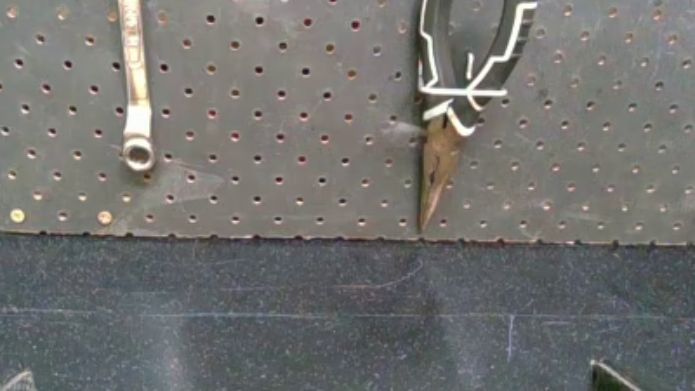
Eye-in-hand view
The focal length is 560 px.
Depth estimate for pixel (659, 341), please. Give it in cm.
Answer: roughly 31.8 centimeters
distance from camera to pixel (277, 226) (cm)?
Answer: roughly 34.7 centimeters
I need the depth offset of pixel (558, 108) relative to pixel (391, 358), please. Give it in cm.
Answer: roughly 5.5 centimeters
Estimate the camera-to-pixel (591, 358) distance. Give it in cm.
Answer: roughly 30.2 centimeters
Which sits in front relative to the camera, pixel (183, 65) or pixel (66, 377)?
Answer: pixel (66, 377)
